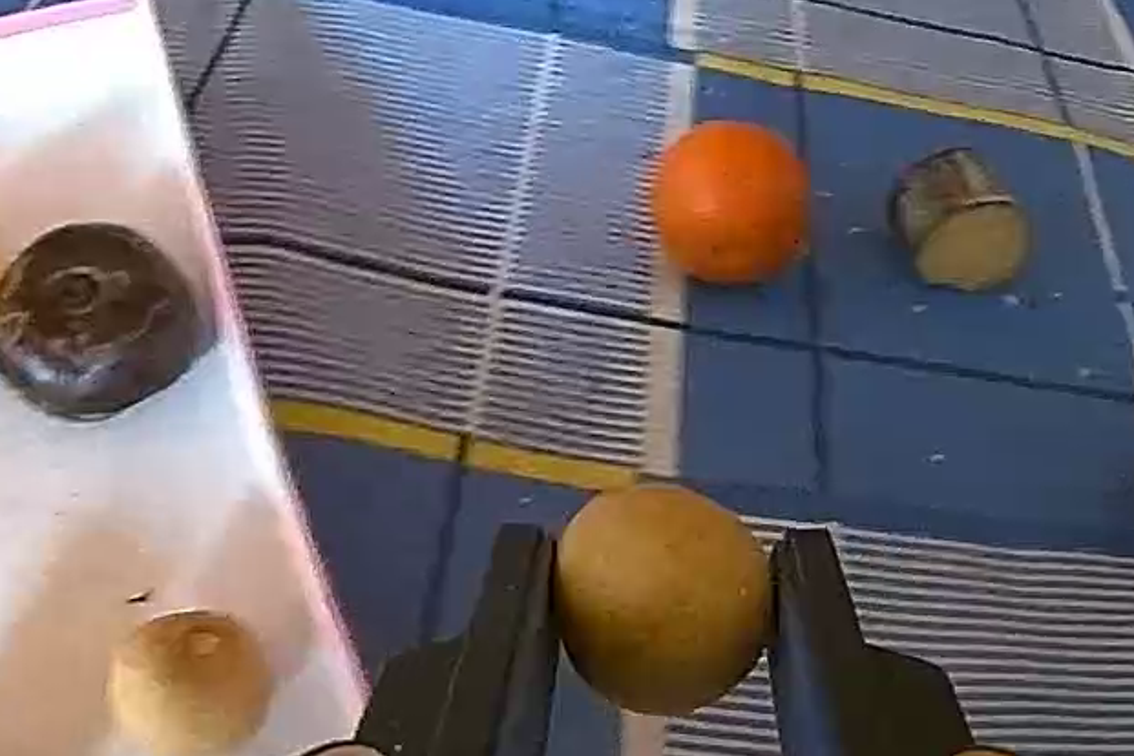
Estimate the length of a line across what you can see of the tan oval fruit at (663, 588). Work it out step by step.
True size: about 2.4 cm
Endpoints: (663, 484), (663, 714)
Size in pixels = 714 - 484 = 230 px
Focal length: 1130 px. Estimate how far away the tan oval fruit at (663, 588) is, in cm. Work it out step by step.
Depth = focal length * true size / size in pixels = 1130 * 2.4 / 230 = 11.8 cm
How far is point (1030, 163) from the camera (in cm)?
34.3
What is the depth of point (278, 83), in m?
0.302
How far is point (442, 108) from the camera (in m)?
0.309
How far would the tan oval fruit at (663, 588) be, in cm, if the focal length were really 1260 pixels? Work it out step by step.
Depth = focal length * true size / size in pixels = 1260 * 2.4 / 230 = 13.1 cm
